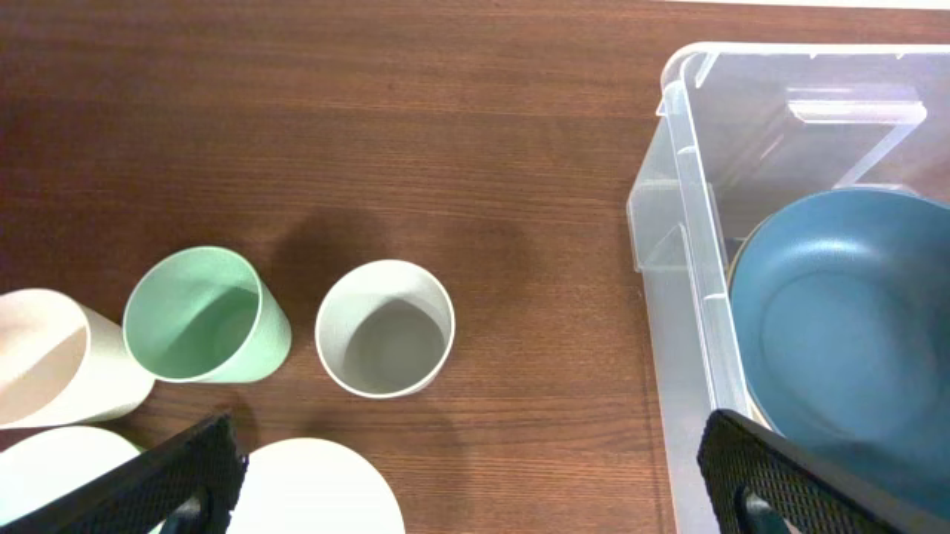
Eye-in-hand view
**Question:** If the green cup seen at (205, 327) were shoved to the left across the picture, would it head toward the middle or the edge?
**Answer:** the edge

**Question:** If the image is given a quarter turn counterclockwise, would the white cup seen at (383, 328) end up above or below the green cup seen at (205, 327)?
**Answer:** above

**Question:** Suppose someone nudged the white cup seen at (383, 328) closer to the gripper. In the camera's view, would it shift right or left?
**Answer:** right

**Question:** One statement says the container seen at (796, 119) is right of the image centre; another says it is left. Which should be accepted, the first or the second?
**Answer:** the first

